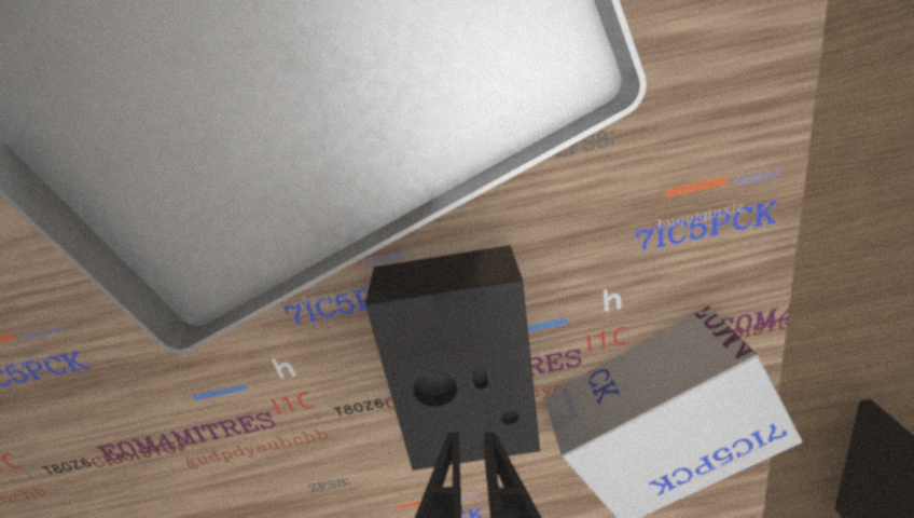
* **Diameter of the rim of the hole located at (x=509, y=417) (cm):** 0.9
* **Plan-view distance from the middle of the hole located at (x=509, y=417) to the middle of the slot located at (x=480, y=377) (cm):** 3.1
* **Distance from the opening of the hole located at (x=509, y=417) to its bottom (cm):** 0.4
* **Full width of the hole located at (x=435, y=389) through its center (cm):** 2.1
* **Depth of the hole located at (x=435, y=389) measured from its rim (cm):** 0.8
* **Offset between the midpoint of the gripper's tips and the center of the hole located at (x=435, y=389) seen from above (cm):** 2.3
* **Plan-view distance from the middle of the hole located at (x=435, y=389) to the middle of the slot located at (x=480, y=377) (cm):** 2.2
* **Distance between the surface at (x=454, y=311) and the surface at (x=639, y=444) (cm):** 12.1
